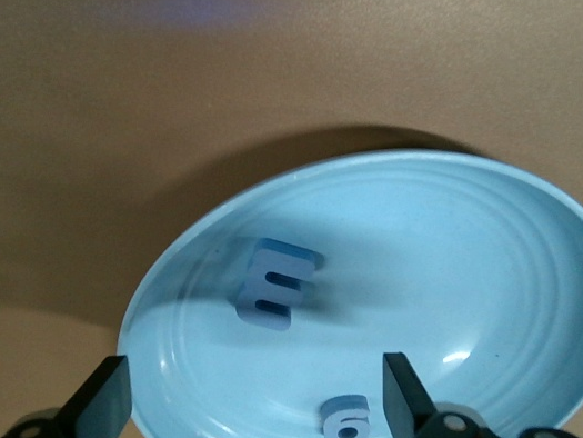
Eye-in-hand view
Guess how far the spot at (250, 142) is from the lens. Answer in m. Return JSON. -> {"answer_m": 0.146}
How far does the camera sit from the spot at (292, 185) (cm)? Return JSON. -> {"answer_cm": 14.5}
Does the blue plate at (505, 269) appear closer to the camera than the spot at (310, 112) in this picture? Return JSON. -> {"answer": false}
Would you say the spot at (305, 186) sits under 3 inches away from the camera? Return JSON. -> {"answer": false}
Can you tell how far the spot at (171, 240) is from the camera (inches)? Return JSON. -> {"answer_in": 6.4}
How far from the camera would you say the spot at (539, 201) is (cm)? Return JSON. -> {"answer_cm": 14.5}
